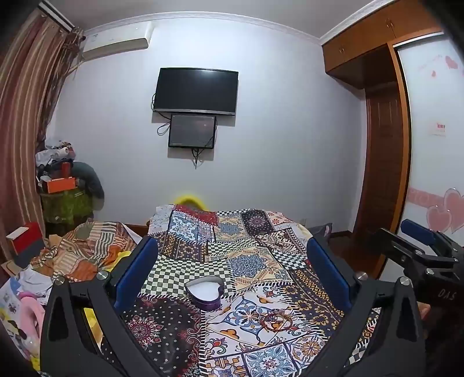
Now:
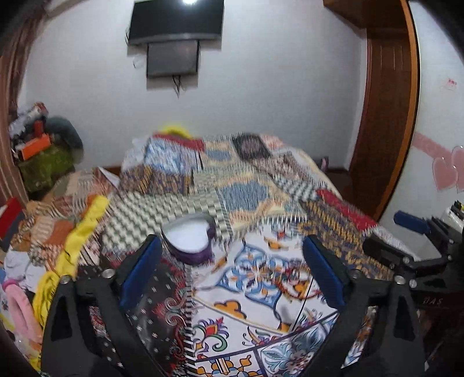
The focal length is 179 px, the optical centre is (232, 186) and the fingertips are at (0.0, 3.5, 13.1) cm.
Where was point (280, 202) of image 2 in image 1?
[273, 270]
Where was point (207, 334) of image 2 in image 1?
[214, 345]
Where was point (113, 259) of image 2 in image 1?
[145, 300]
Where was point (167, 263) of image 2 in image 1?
[188, 308]
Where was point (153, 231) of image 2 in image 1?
[178, 286]
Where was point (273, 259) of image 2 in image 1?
[261, 308]
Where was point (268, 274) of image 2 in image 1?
[256, 316]
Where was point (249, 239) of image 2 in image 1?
[246, 296]
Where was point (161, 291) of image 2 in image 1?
[184, 324]
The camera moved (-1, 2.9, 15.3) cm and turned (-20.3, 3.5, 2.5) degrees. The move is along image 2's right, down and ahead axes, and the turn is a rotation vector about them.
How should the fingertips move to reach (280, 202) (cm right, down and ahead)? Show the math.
Same point in image 1: (273, 270)
Lens distortion: too large to triangulate
Depth by eye ≈ 37.3 cm
Right of the camera ≈ 10.3 cm
Down from the camera ≈ 3.3 cm
Offset = (right, down, depth) - fingertips = (10.3, 3.3, 37.3) - (0.0, 3.5, 13.1) = (10.3, -0.2, 24.2) cm
Is that point where the fingertips would close? no
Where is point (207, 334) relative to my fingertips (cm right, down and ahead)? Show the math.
Same point in image 1: (214, 345)
Lens distortion: too large to triangulate
Depth by eye ≈ 13.3 cm
Right of the camera ≈ -2.6 cm
Down from the camera ≈ 15.0 cm
Offset = (right, down, depth) - fingertips = (-2.6, 15.0, 13.3) - (0.0, 3.5, 13.1) = (-2.6, 11.5, 0.2) cm
Is that point where the fingertips would close? no
